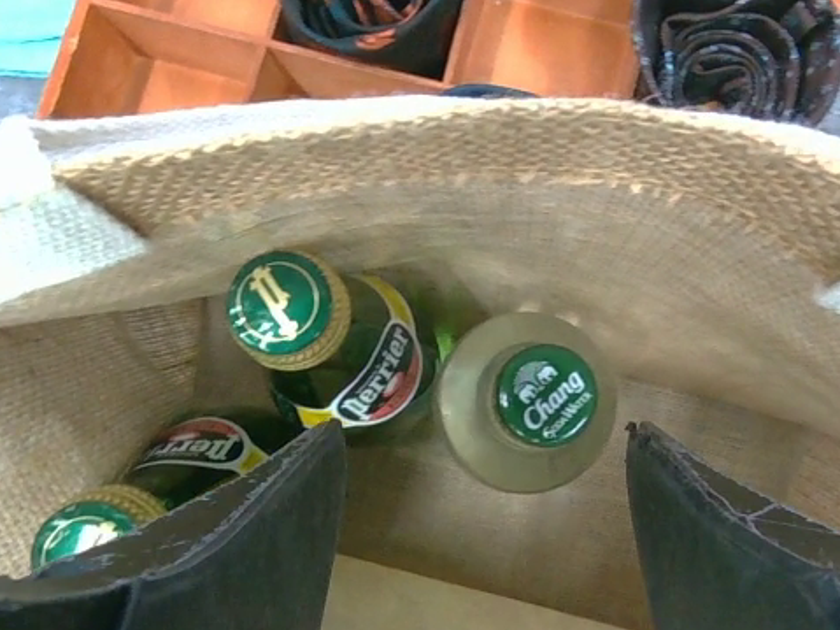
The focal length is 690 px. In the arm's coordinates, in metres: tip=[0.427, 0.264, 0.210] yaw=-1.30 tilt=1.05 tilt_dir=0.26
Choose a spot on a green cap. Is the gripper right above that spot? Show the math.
Green cap: at (546, 386)
Spot straight below the gripper: (478, 454)
Gap right in the image ≈ 0.017 m
Gap up in the image ≈ 0.016 m
Image right, in the arm's axes = (cos(yaw), sin(yaw)) = (cos(-1.30), sin(-1.30)) = (0.267, -0.964)
Image up, in the arm's axes = (-sin(yaw), cos(yaw)) = (0.964, 0.267)
Move = gap right × image right + gap up × image up = 0.017 × (0.267, -0.964) + 0.016 × (0.964, 0.267) = (0.020, -0.012) m
Target = tip + move = (0.427, 0.264) + (0.020, -0.012) = (0.447, 0.252) m
Distance to move = √(0.020² + (-0.012)²) = 0.023 m
Lined up (within 0.02 m)? 0.023 ≥ 0.02, so no
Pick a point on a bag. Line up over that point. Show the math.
Bag: at (747, 290)
Spot straight below the gripper: (478, 454)
Gap right in the image ≈ 0.056 m
Gap up in the image ≈ 0.032 m
Image right, in the arm's axes = (cos(yaw), sin(yaw)) = (cos(-1.30), sin(-1.30)) = (0.267, -0.964)
Image up, in the arm's axes = (-sin(yaw), cos(yaw)) = (0.964, 0.267)
Move = gap right × image right + gap up × image up = 0.056 × (0.267, -0.964) + 0.032 × (0.964, 0.267) = (0.046, -0.045) m
Target = tip + move = (0.427, 0.264) + (0.046, -0.045) = (0.473, 0.219) m
Distance to move = √(0.046² + (-0.045)²) = 0.064 m
Already lined up (within 0.02 m)? 0.064 ≥ 0.02, so no
